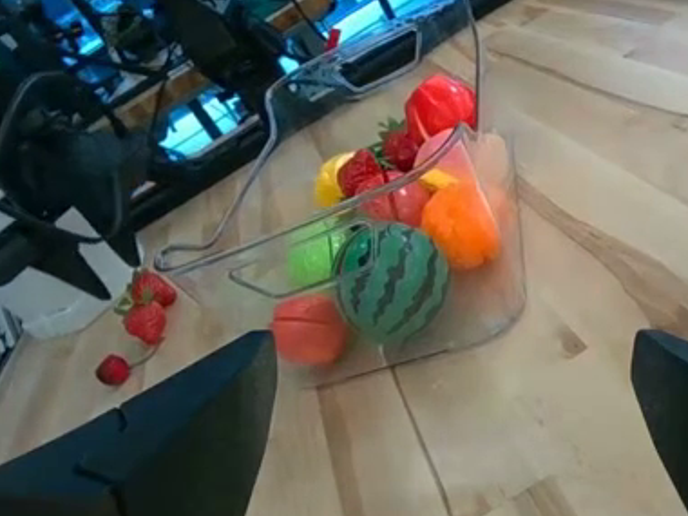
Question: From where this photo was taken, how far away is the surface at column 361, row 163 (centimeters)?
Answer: 40.7

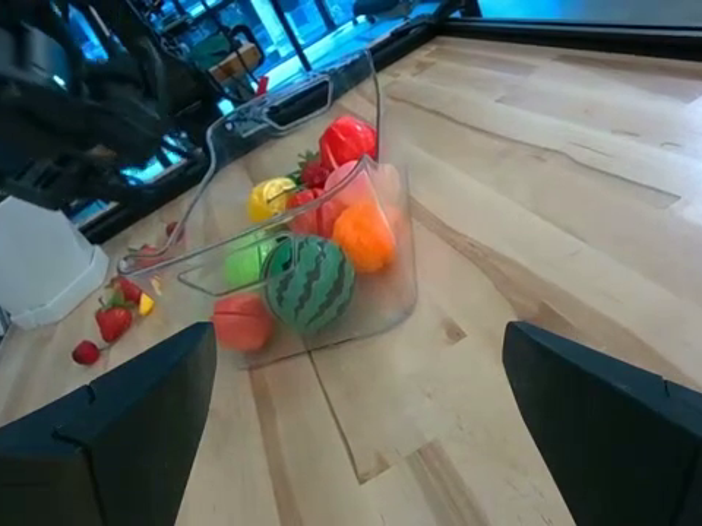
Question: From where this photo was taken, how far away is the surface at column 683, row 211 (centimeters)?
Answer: 27.0

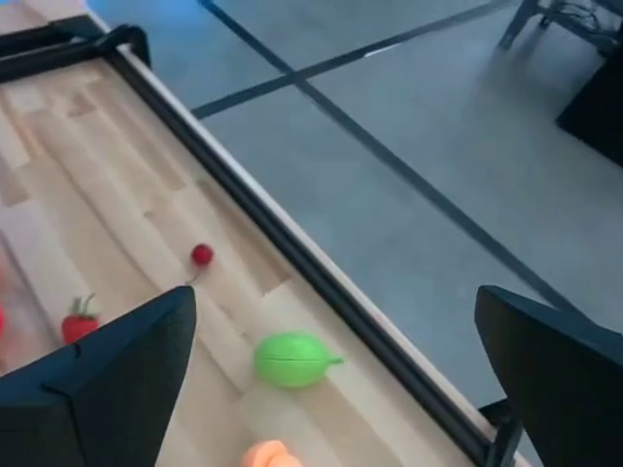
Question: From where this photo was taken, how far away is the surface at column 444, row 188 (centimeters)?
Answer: 186.6

